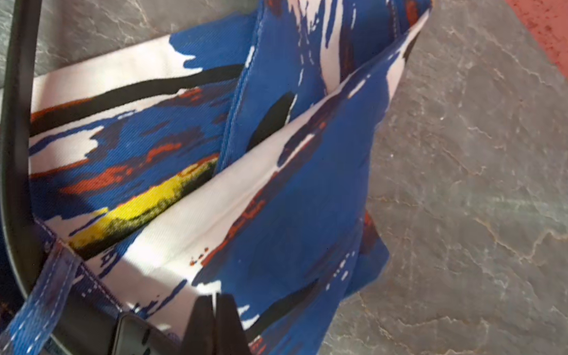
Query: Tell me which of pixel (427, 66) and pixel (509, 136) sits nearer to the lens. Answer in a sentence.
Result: Of the two, pixel (427, 66) and pixel (509, 136), the one nearest the camera is pixel (427, 66).
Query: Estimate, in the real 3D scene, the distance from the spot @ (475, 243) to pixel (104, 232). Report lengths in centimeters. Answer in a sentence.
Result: Taking depth into account, the spot @ (475, 243) and pixel (104, 232) are 29.1 cm apart.
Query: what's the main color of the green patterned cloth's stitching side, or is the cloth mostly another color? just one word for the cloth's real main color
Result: blue
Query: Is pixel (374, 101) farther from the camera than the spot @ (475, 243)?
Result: no
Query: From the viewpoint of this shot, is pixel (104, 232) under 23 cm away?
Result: yes
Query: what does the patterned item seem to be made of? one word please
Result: fabric
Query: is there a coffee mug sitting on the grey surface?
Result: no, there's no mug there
